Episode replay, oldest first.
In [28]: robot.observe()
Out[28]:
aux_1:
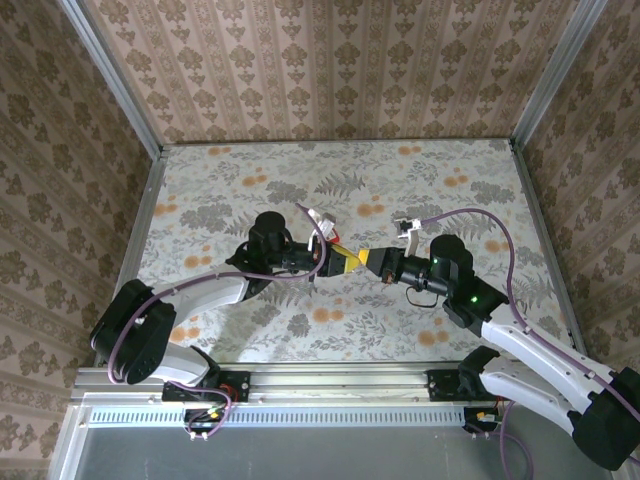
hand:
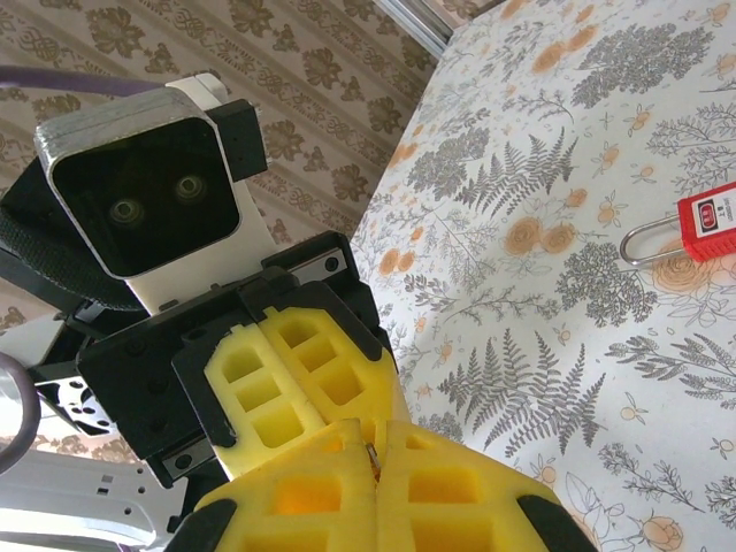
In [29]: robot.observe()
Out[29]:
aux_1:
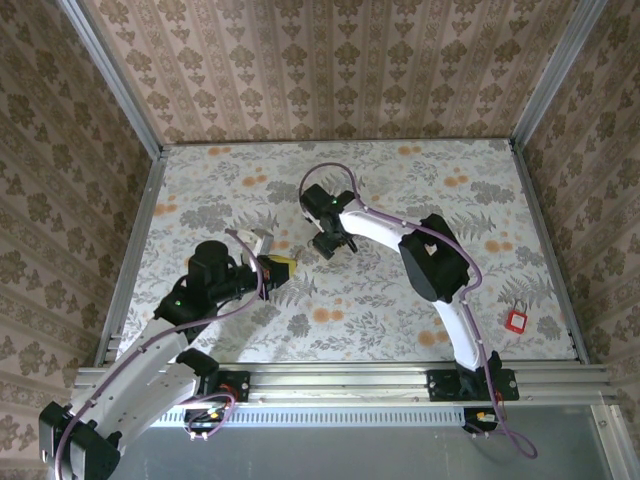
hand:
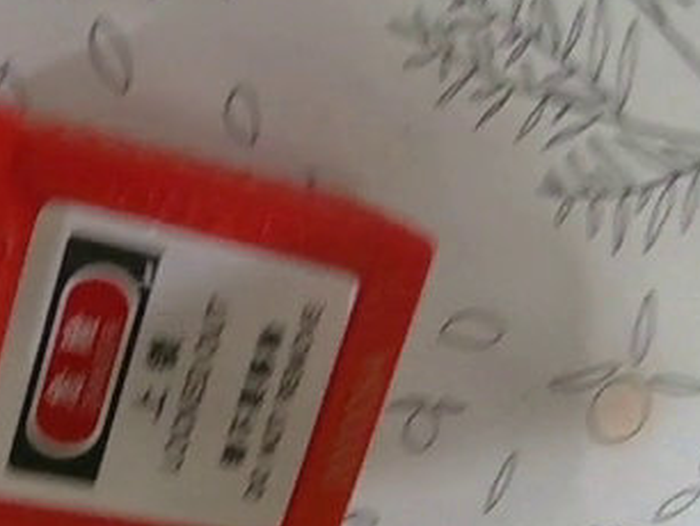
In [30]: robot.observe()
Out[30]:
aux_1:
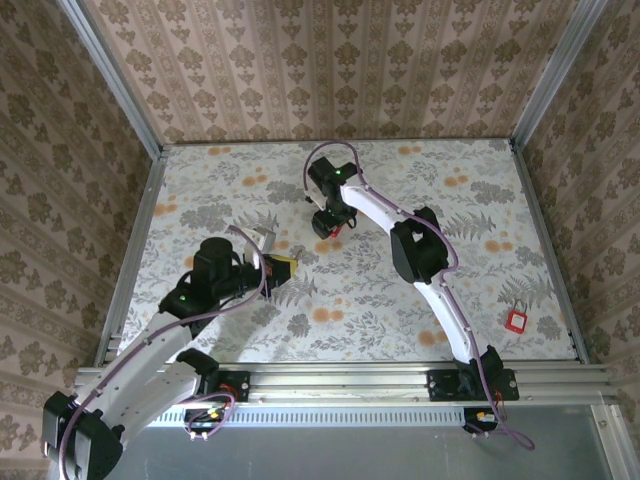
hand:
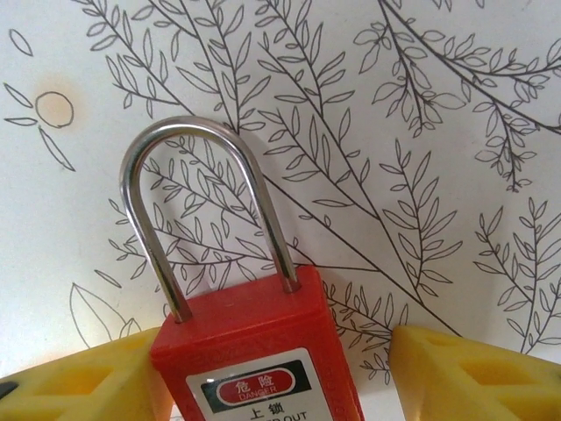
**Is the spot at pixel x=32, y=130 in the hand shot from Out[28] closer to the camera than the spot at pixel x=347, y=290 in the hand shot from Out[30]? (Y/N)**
N.

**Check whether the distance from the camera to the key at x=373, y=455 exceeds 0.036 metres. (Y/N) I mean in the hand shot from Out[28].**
Y.

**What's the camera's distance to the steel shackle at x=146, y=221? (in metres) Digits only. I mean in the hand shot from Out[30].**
0.081

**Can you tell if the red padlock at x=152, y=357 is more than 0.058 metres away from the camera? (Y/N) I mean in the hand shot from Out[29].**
Y.

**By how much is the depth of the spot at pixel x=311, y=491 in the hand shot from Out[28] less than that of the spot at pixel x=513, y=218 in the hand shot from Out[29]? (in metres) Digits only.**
0.039

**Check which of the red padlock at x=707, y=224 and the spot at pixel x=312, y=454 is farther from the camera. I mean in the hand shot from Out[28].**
red padlock at x=707, y=224

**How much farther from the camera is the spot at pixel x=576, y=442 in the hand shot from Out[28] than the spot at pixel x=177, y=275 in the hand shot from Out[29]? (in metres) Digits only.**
0.217

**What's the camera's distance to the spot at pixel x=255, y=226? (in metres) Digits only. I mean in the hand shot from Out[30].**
0.084

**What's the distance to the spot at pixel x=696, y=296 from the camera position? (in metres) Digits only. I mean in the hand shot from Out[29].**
0.124

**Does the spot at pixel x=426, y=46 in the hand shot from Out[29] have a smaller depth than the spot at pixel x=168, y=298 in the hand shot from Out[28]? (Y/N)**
Y.

